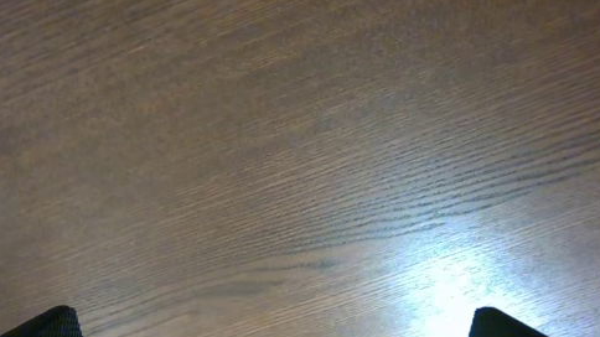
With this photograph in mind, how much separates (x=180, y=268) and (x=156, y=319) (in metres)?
0.042

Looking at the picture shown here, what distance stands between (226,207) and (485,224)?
16.9cm

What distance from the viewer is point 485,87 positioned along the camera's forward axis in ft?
0.820

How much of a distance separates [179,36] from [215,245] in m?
0.131

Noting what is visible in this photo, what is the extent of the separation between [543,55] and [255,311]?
241 millimetres

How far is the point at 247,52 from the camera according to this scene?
0.234m

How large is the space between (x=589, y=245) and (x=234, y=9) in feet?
0.905

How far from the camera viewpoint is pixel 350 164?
9.98 inches

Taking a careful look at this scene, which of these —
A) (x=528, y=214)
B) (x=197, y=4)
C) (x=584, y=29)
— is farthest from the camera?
(x=528, y=214)

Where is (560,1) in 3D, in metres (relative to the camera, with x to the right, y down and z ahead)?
(0.149, -0.096, 0.243)

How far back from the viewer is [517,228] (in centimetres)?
27.2

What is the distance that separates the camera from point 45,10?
21.9 centimetres

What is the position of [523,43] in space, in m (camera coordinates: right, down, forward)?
(0.131, -0.073, 0.246)

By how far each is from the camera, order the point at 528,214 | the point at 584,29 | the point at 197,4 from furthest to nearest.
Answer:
1. the point at 528,214
2. the point at 584,29
3. the point at 197,4

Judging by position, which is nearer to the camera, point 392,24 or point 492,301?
point 392,24

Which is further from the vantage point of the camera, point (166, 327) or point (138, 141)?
point (166, 327)

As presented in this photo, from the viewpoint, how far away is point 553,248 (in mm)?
278

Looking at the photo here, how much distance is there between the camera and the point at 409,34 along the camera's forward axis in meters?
0.239

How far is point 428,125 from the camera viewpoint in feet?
0.828

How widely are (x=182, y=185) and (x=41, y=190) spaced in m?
0.089

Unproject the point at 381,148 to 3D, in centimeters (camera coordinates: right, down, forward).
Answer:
(5.0, -1.2, 25.3)

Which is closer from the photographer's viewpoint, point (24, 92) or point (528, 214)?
point (24, 92)

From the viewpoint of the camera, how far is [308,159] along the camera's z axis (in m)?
0.251
